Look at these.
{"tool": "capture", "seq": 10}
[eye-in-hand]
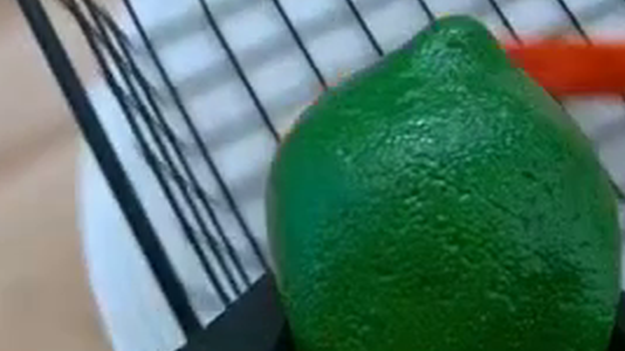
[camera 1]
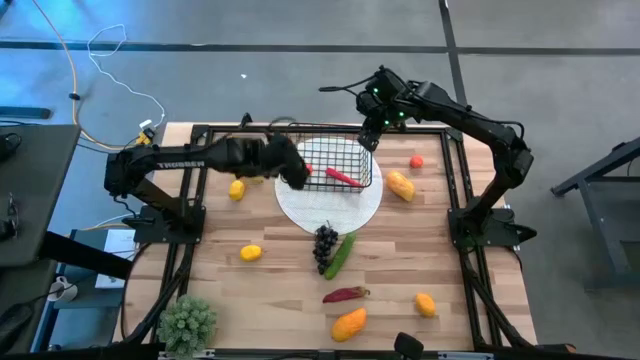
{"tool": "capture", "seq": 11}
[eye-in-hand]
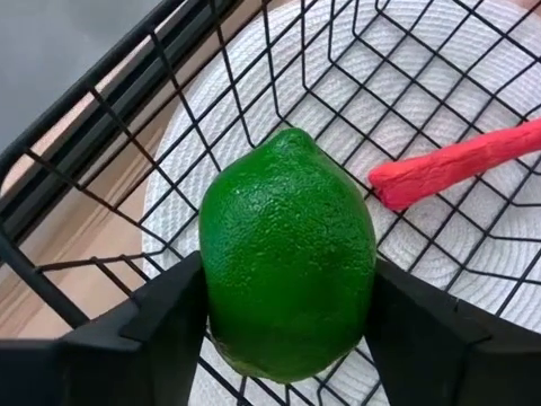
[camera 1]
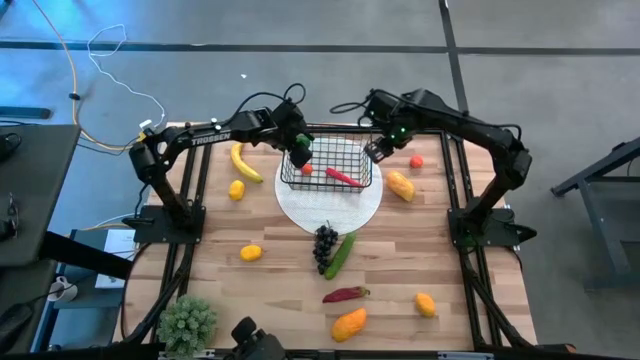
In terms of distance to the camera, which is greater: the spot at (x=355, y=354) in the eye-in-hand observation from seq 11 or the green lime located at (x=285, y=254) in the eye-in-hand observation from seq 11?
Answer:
The spot at (x=355, y=354) in the eye-in-hand observation from seq 11
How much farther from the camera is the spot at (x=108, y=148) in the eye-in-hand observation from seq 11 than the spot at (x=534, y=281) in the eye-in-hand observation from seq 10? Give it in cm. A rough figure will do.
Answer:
16cm
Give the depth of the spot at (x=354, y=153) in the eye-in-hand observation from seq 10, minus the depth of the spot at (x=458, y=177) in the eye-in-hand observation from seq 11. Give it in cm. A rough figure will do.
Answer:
-14cm
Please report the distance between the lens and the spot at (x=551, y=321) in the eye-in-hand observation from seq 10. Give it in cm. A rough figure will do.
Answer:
Approximately 8cm
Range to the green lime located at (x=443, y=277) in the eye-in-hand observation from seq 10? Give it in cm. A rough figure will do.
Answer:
Approximately 8cm
